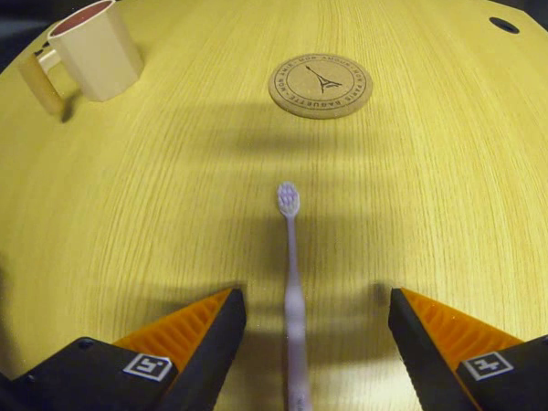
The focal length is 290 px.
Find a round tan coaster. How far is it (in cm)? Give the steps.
Location: (319, 86)
Endpoints: (268, 86), (372, 86)
Size in pixels = 372 - 268 = 104 px
True size: about 9.1 cm
Distance from the camera = focal length * true size / size in pixels = 290 * 9.1 / 104 = 25.4 cm
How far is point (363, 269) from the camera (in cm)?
16.4
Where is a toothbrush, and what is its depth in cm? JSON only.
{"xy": [287, 193], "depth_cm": 18.9}
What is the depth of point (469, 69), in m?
0.269
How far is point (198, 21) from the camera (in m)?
0.325
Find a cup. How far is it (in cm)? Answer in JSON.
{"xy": [91, 42], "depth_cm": 18.6}
